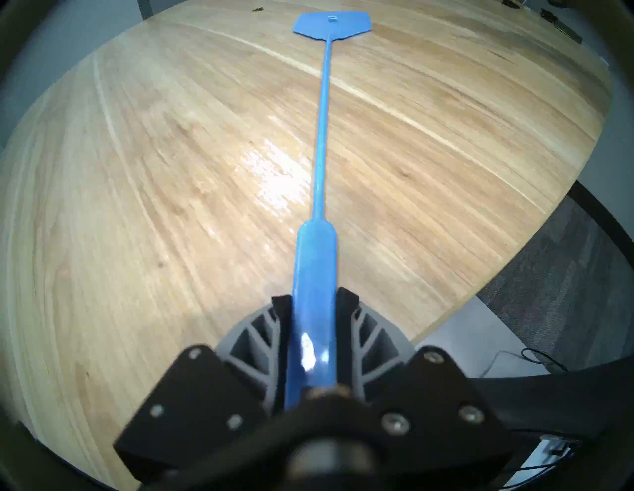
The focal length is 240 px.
Q: which one is more distant the point at (375, 420) or the point at (134, 43)
A: The point at (134, 43)
Q: quick check: the point at (471, 264) or the point at (159, 64) closer to cam?
A: The point at (471, 264)
Q: What's the camera's distance to the point at (149, 128)?
A: 20.4 cm
